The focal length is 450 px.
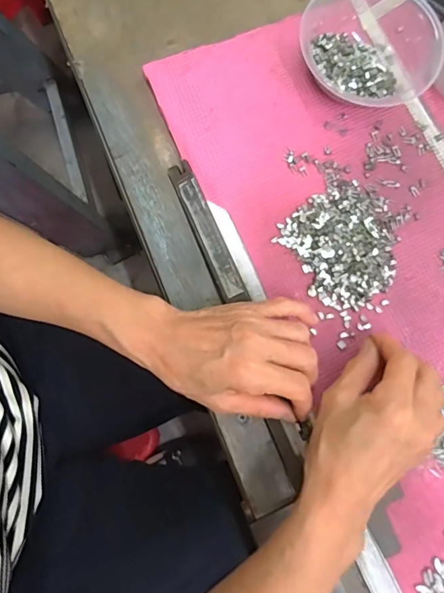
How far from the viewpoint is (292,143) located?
40.2 cm

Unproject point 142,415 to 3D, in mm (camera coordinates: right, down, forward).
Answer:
(-108, 152, 611)

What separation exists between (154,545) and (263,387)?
0.895 feet

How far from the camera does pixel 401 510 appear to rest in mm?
391

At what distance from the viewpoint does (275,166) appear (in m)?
0.401

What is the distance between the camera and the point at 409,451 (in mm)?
314

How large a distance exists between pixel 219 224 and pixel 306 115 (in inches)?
5.34

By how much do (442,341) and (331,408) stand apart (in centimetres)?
13.9

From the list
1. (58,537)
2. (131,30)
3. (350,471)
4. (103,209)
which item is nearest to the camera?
(350,471)

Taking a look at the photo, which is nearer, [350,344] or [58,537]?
[350,344]

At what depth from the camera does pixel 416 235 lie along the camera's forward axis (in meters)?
0.411

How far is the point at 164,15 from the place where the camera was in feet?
1.353

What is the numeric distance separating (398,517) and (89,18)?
0.521m

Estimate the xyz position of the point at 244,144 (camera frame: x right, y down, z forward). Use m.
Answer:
(0.020, -0.142, 0.400)

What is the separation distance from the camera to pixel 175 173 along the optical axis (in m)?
0.392

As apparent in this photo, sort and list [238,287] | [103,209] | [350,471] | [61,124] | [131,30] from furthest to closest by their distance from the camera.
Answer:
1. [103,209]
2. [61,124]
3. [131,30]
4. [238,287]
5. [350,471]

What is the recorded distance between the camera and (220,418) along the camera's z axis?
0.391 metres

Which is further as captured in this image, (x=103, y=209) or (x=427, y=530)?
(x=103, y=209)

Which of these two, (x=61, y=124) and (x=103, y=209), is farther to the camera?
(x=103, y=209)

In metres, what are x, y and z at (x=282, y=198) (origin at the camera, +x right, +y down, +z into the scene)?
(0.053, -0.090, 0.398)

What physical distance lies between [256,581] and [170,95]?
1.258 feet

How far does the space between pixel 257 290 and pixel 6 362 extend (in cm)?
26.7

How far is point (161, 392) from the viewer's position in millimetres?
614
